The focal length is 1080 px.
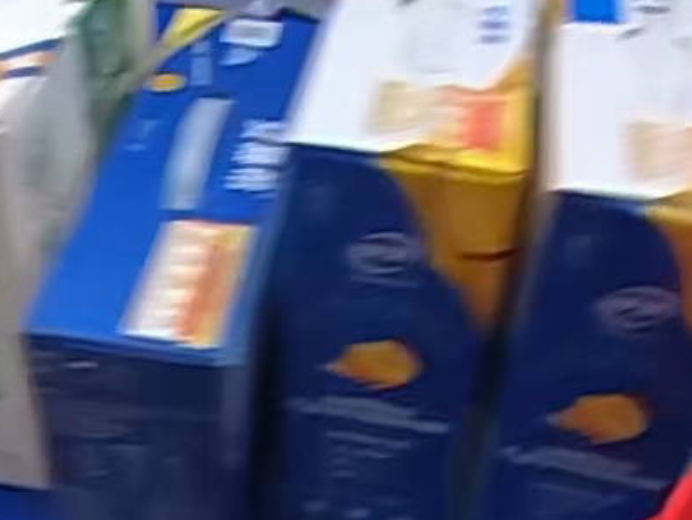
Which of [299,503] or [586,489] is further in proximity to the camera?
[299,503]

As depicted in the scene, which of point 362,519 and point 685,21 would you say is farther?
point 362,519

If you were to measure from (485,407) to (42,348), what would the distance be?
0.226m

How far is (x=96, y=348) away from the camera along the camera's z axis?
20.42 inches

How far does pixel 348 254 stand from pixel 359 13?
14.0 cm

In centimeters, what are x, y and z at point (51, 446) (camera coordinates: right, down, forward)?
(-15.6, 9.8, 57.2)

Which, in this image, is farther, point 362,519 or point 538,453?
point 362,519

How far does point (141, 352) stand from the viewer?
517 millimetres

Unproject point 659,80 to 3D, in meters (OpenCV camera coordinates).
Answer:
(0.153, -0.087, 0.531)

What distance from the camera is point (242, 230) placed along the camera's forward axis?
1.897 feet

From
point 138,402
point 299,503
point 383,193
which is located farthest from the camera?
point 299,503

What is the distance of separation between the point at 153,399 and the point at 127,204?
117 millimetres

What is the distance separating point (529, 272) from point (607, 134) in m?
0.073

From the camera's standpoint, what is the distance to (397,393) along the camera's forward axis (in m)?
0.577

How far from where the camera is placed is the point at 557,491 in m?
0.589

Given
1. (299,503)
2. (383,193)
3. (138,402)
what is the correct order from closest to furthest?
(383,193) < (138,402) < (299,503)

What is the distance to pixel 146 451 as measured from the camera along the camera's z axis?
56.6 cm

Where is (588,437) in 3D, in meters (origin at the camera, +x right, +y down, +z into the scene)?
(0.124, 0.091, 0.559)

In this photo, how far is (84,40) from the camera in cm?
62.4

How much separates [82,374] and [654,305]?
0.897 feet

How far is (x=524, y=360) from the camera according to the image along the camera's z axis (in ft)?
1.755

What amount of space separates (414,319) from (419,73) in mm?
120

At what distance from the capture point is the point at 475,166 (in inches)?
18.91
